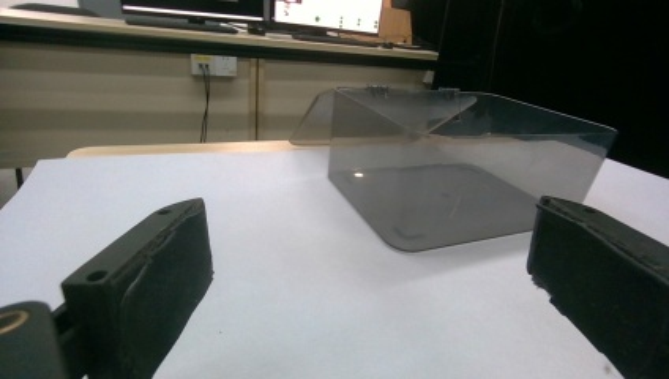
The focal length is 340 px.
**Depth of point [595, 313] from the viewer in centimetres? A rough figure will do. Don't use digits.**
Seven centimetres.

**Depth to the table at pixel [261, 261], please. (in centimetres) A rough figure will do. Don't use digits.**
Twenty-five centimetres.

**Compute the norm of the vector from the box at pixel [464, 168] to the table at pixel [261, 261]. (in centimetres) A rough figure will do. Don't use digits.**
Sixteen centimetres.

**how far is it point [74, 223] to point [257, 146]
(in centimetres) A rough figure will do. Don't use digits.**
Twenty-eight centimetres.

